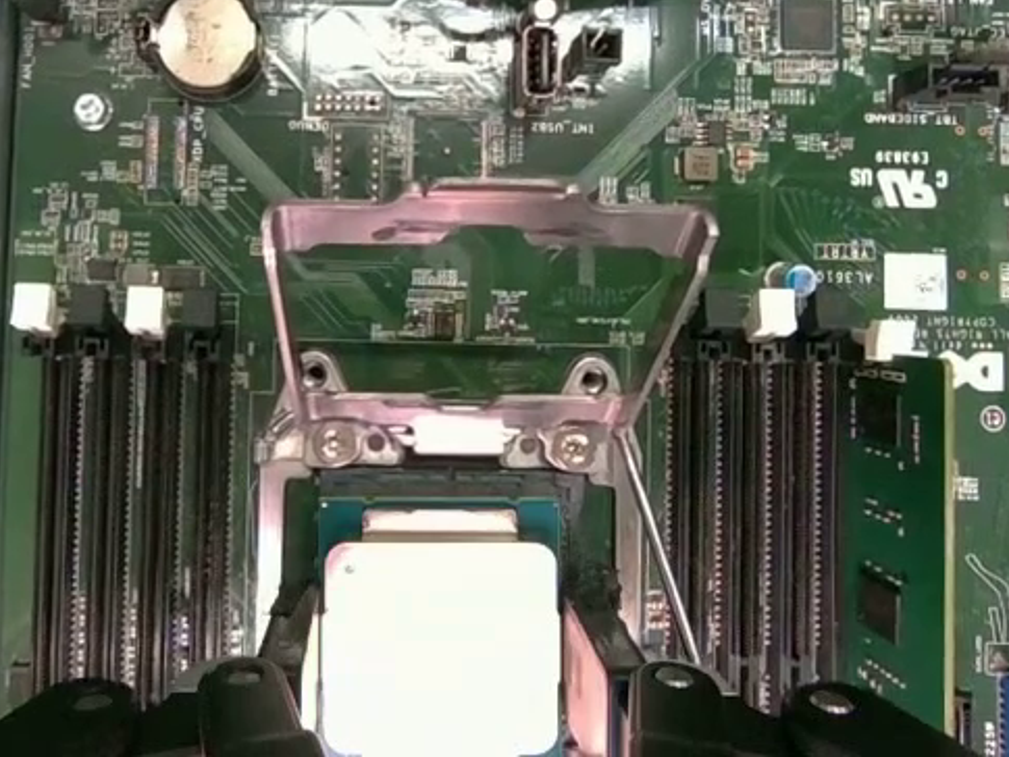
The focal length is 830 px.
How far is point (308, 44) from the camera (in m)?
0.169
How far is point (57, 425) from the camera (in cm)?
16.1
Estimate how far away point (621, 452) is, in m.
0.163
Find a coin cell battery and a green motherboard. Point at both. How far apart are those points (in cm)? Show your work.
Coin cell battery: at (204, 40), depth ≈ 16.3 cm
Green motherboard: at (356, 113), depth ≈ 16.9 cm
Gap in the image plane ≈ 3.3 cm
Depth gap = 16.9 − 16.3 = 0.6 cm
Total distance = √(gap in the image plane² + depth gap²) = √(3.3² + 0.6²) = 3.4 cm
